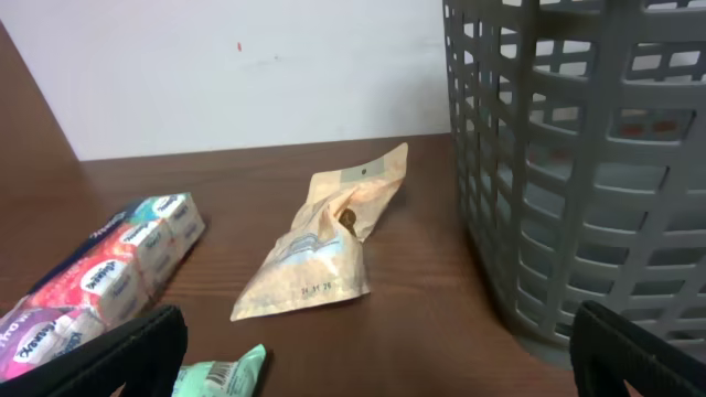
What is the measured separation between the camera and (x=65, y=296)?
276 millimetres

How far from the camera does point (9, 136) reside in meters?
0.565

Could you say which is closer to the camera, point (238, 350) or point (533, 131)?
point (533, 131)

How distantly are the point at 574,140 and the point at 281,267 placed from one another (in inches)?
9.44

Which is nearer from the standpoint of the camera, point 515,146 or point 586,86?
point 586,86

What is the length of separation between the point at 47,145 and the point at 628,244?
0.818 meters

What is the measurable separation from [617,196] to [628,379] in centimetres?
11.5

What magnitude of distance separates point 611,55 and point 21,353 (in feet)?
1.191

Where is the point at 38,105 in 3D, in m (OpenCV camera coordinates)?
(-0.539, -0.160, 0.603)

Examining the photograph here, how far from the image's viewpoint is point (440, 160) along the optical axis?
1.768 feet

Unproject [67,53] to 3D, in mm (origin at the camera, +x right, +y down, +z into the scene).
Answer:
(-461, -234, 569)

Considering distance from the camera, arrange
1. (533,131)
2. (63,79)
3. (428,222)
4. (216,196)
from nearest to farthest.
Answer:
(533,131) < (428,222) < (216,196) < (63,79)

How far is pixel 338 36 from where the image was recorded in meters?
0.543

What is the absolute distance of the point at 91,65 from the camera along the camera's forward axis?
57.9 cm

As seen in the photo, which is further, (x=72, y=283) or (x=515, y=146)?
(x=72, y=283)

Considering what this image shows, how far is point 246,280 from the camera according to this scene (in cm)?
36.0

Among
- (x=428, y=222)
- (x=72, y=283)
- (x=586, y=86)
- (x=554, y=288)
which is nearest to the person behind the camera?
(x=586, y=86)

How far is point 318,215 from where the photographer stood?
0.354 meters

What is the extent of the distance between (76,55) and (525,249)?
27.82 inches

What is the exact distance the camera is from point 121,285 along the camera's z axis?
0.299 m

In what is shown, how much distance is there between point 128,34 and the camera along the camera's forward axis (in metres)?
0.551

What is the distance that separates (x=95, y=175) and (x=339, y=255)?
0.544 m

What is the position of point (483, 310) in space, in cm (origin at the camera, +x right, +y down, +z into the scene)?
(10.8, 9.4, 30.0)
